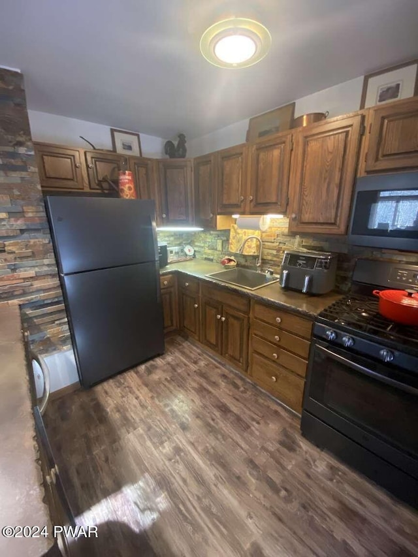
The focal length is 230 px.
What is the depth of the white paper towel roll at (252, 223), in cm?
217.4
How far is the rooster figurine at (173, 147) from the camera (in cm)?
268.6
